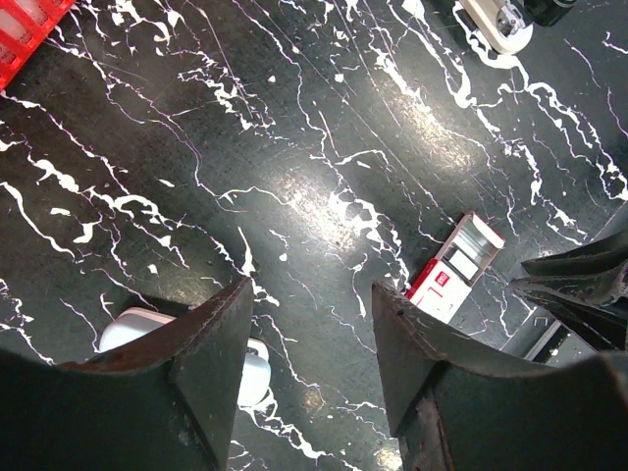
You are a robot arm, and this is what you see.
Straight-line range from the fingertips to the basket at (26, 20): 8 inches.
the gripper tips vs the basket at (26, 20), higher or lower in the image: Lower.
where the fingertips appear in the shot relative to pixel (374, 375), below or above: Above.
